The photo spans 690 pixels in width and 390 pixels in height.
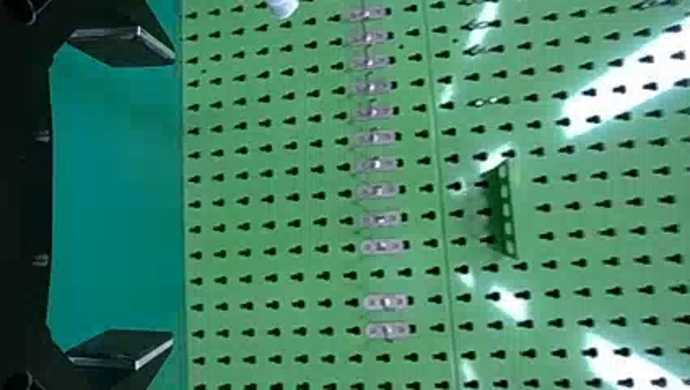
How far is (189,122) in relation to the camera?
70.7 cm

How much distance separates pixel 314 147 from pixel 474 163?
0.294m

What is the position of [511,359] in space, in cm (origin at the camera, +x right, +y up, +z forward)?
(28.4, -27.9, 59.9)

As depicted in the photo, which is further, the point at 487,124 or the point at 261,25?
the point at 261,25

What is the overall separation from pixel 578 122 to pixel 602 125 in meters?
0.041

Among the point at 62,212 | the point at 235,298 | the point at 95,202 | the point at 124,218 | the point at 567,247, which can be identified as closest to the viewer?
the point at 62,212

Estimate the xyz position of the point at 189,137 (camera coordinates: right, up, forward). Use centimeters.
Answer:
(-31.6, 12.3, 70.5)

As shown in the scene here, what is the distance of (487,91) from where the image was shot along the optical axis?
64.0 cm

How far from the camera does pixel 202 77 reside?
71.2cm

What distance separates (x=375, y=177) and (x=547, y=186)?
30.4cm

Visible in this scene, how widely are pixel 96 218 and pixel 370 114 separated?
47.2 cm

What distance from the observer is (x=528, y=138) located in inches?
24.61

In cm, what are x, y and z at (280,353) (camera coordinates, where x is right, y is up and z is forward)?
(-12.2, -28.7, 64.5)

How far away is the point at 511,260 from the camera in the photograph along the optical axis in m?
0.612

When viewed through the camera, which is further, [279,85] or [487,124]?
[279,85]

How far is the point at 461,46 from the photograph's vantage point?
2.141 ft

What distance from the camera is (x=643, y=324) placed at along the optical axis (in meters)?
0.578

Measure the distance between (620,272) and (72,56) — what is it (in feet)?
2.967

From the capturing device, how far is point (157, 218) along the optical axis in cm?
62.0

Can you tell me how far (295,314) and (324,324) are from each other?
5.7 centimetres

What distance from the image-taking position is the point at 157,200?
24.52 inches

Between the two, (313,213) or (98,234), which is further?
(313,213)

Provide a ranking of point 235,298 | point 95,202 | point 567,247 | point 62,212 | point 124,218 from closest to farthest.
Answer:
point 62,212 < point 95,202 < point 124,218 < point 567,247 < point 235,298
